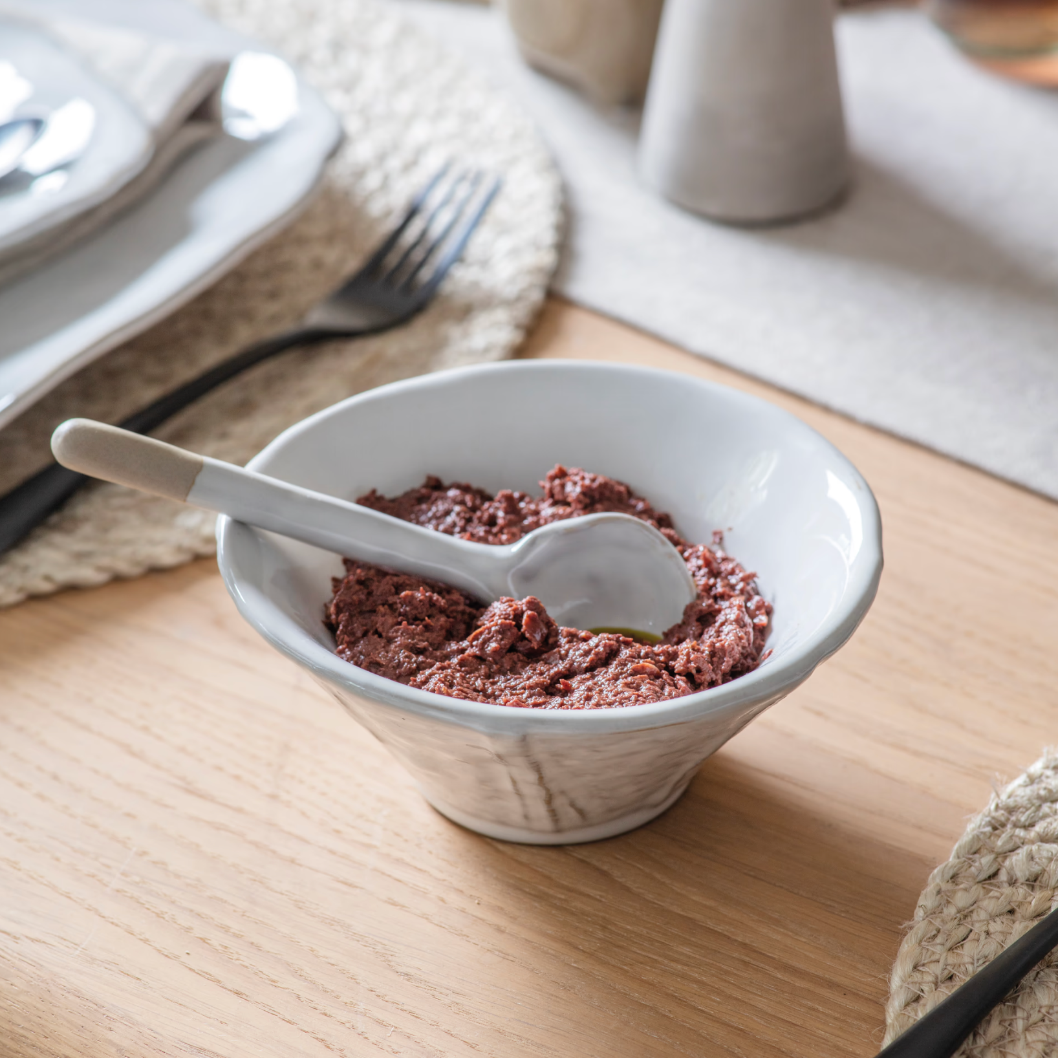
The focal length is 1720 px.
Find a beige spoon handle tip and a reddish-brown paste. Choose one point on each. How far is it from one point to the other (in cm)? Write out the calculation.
Beige spoon handle tip: at (125, 458), depth ≈ 37.7 cm
Reddish-brown paste: at (524, 628), depth ≈ 38.8 cm
Difference in the image plane ≈ 9.5 cm
Depth difference = 38.8 − 37.7 = 1.1 cm
Total distance = √(difference in the image plane² + depth difference²) = √(9.5² + 1.1²) = 9.6 cm
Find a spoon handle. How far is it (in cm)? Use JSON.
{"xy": [271, 505], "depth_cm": 38.8}
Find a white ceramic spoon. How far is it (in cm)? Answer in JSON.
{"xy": [491, 572], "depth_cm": 40.8}
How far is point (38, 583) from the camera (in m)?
0.47
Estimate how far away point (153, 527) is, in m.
0.50
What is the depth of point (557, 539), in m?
0.41
